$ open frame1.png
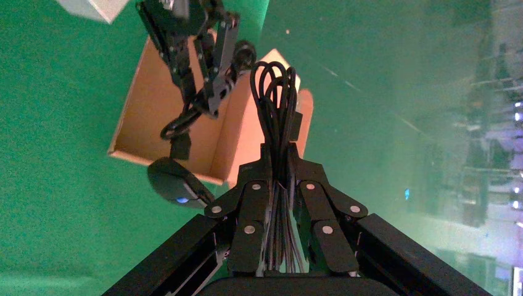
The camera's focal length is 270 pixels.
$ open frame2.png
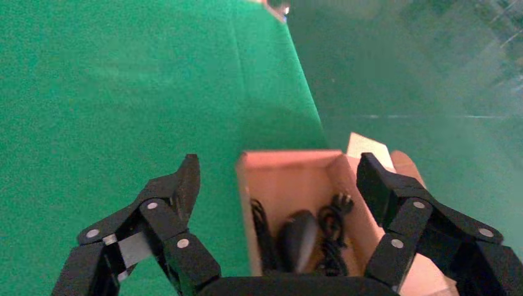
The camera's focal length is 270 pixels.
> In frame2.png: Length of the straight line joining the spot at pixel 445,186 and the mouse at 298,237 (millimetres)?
The direct distance between the spot at pixel 445,186 and the mouse at 298,237 works out to 1547 mm.
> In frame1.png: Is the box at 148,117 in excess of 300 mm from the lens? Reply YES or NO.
YES
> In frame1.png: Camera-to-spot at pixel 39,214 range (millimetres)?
From where the picture was taken, the spot at pixel 39,214 is about 340 mm away.
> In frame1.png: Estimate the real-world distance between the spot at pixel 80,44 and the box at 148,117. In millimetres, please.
distance from the spot at pixel 80,44 to the box at 148,117 is roughly 131 mm
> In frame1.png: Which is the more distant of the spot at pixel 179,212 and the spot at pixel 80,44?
Given the spot at pixel 179,212 and the spot at pixel 80,44, the farther one from the lens is the spot at pixel 179,212.
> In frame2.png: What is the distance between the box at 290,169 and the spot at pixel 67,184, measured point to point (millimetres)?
Between the box at 290,169 and the spot at pixel 67,184, the distance is 312 mm.
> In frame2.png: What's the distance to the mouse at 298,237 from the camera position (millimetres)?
The mouse at 298,237 appears at a camera distance of 374 mm.
